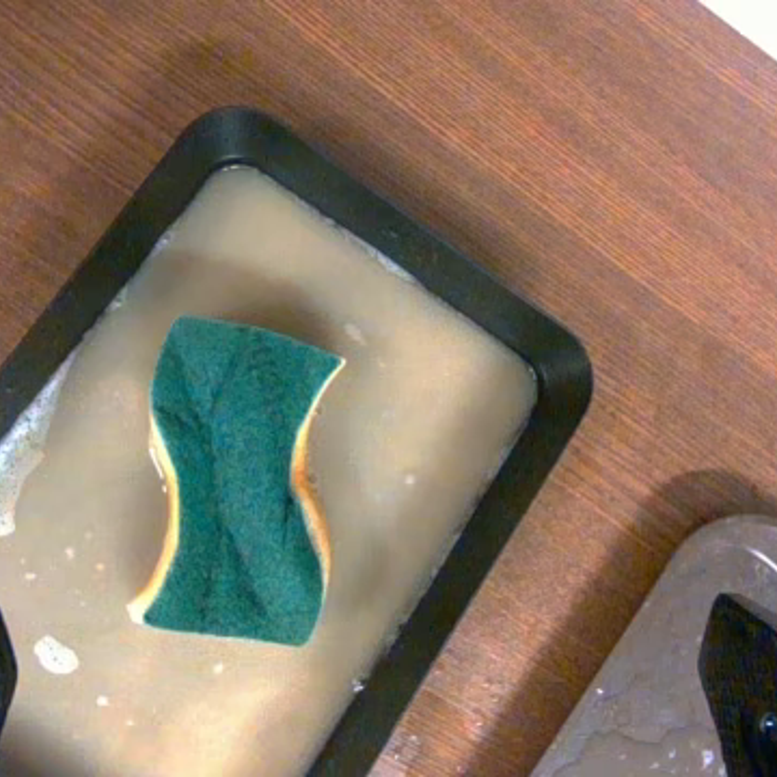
Projected onto the approach axis, the distance from the fingertips to the small black tray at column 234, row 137 comes to 22.5 cm.
Projected onto the approach axis, the distance from the fingertips to the sponge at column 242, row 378 comes to 16.5 cm.
To line up with the sponge, the gripper must shift left.
Measured in the wrist cam image, the small black tray's vertical distance from the end effector's aim line is 4.0 cm up.
